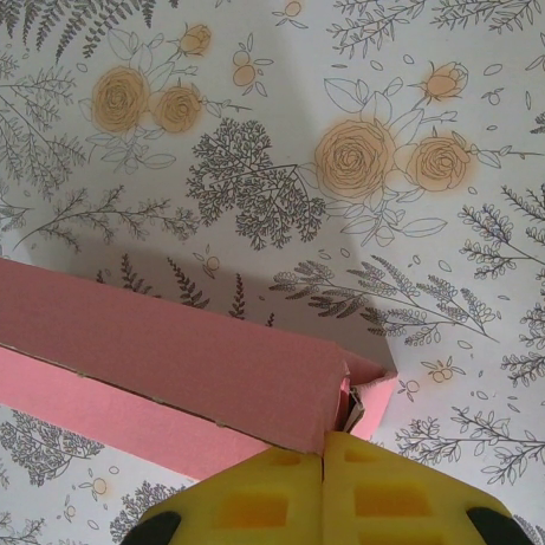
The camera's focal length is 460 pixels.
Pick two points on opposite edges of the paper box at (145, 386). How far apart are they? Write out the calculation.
True span ≈ 4.5 cm
Edges: (129, 451), (167, 301)
Apparent span = √((167 - 129)² + (451 - 301)²) = 155 px
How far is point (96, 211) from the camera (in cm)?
27.0
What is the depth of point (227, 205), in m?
0.246
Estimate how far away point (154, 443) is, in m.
0.126
